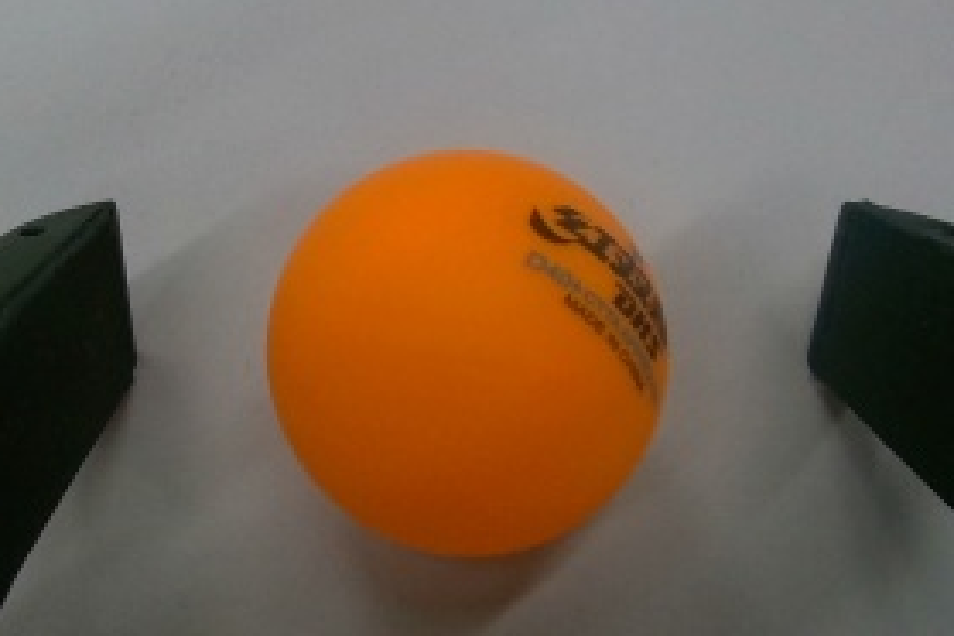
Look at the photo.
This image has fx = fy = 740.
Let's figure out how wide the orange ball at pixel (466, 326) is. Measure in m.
The orange ball at pixel (466, 326): about 0.037 metres.
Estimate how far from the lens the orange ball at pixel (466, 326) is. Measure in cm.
Roughly 6.1 centimetres from the viewpoint.
